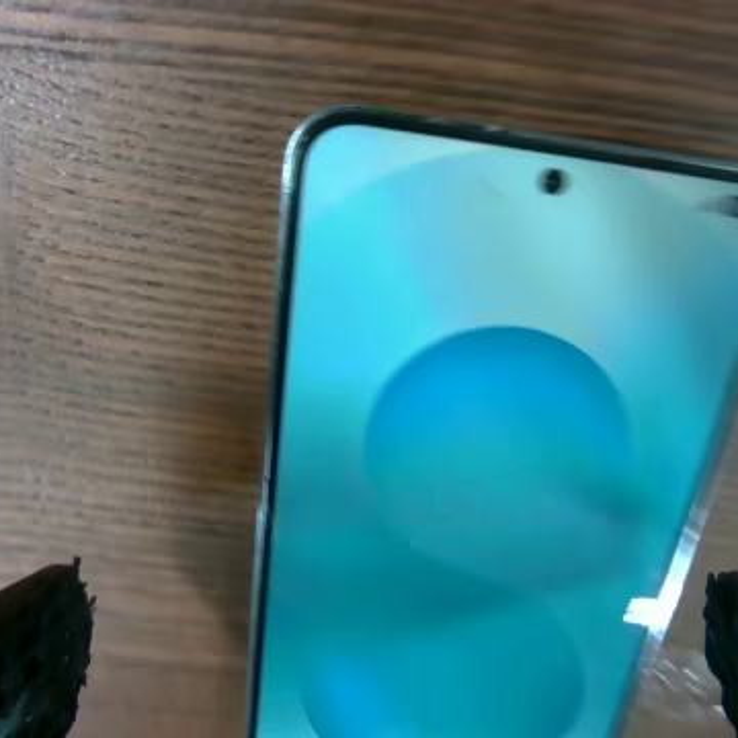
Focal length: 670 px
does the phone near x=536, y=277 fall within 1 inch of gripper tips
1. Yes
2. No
2

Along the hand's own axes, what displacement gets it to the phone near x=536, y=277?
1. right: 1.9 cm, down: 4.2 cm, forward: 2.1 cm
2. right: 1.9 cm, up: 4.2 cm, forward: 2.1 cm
2

